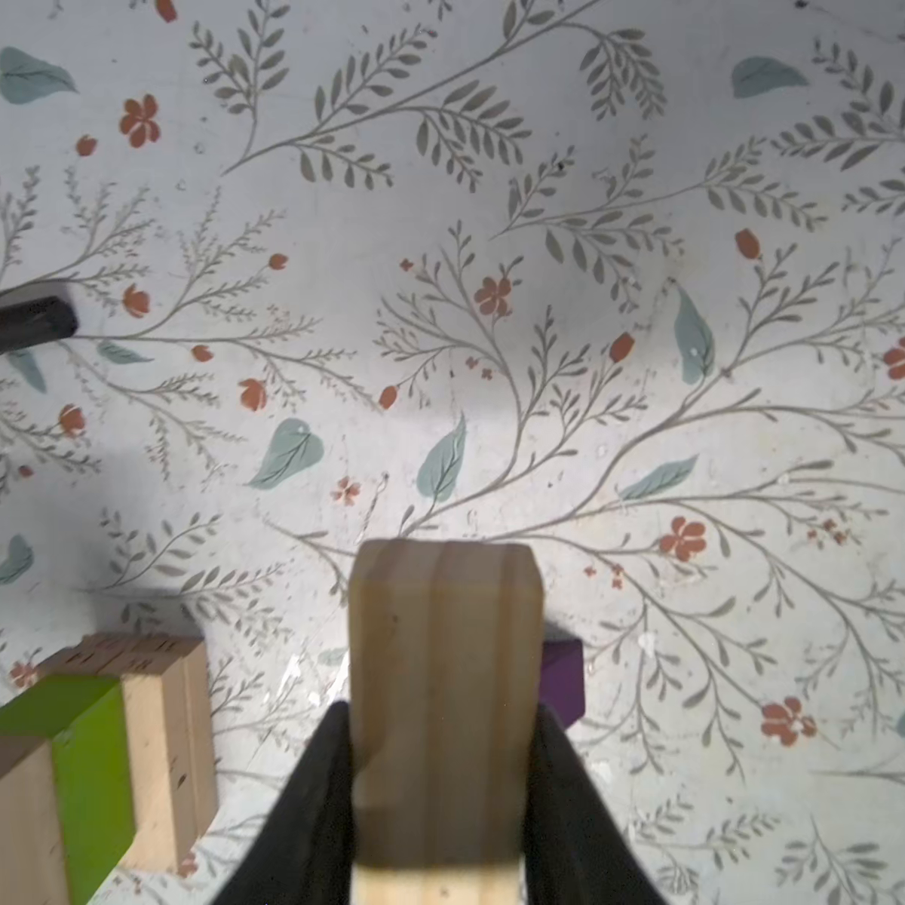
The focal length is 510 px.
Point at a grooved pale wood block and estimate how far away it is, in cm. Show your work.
Pixel: (446, 605)
Opposite edges: (351, 722), (533, 722)
Size in the image = 533 - 351 = 182 px
True size ~ 2.9 cm
Distance = focal length * true size / size in the image = 510 * 2.9 / 182 = 8.1 cm
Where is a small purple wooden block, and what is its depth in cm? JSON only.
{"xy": [561, 673], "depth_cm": 18.5}
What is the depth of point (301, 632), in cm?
20.6
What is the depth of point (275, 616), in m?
0.21
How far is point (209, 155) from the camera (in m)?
0.19
